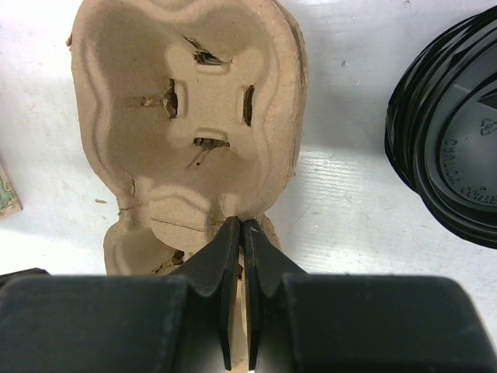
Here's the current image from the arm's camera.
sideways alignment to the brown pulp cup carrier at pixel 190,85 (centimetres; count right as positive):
-2.8
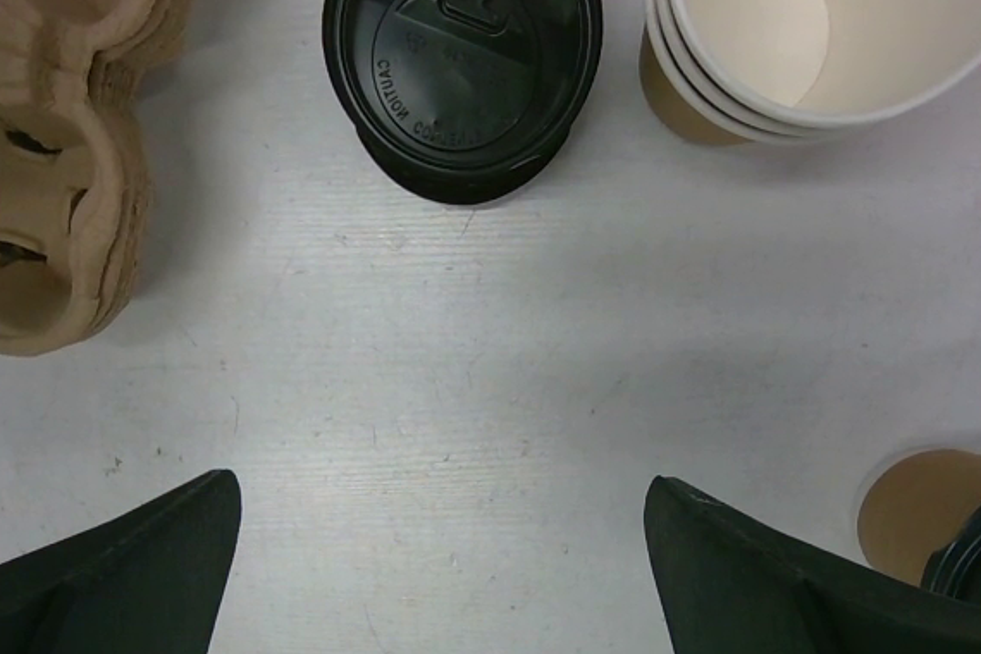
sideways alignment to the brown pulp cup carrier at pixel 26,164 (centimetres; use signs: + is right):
-16.2
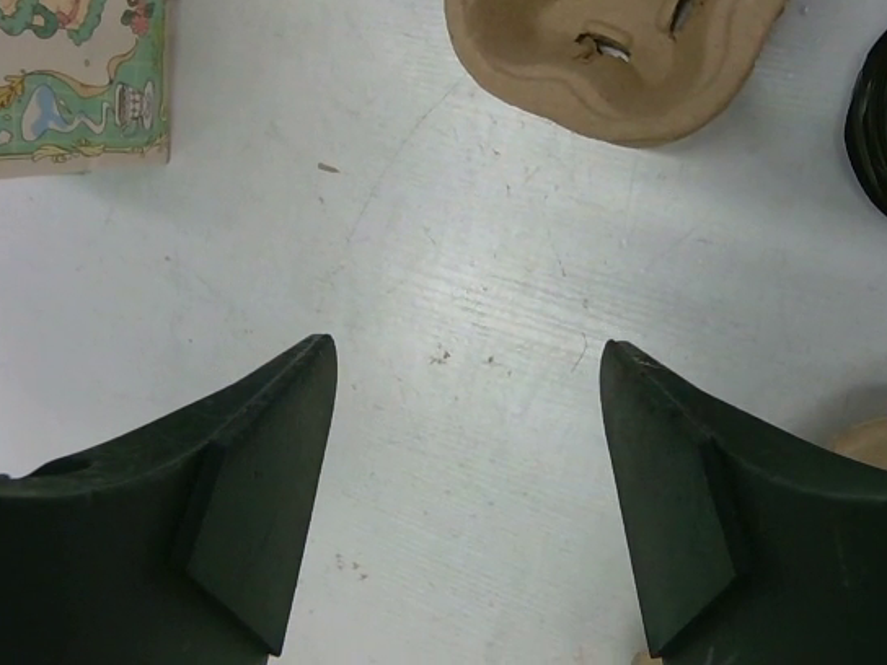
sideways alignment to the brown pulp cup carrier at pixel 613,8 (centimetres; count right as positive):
5.4
